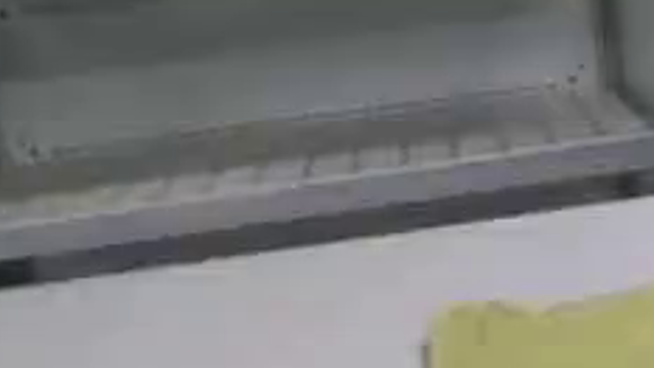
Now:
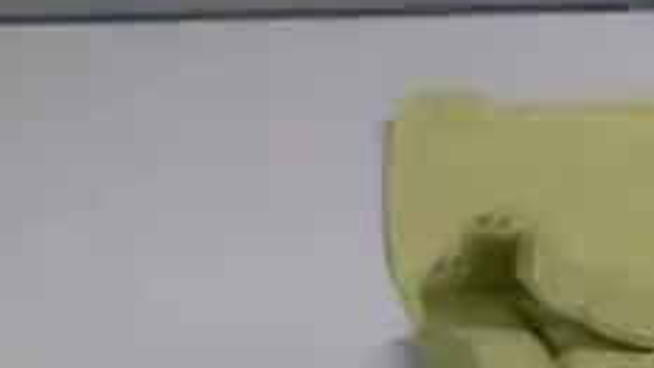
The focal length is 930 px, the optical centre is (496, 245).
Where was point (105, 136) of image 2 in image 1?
out of view
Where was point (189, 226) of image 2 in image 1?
out of view
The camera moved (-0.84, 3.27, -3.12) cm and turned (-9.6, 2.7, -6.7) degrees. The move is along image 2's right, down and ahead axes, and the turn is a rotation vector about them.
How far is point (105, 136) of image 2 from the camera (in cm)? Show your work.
Match in image 1: out of view, so can't triangulate
Depth ≈ 44.2 cm
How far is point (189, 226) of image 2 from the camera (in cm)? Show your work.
Match in image 1: out of view, so can't triangulate
Depth ≈ 36.6 cm
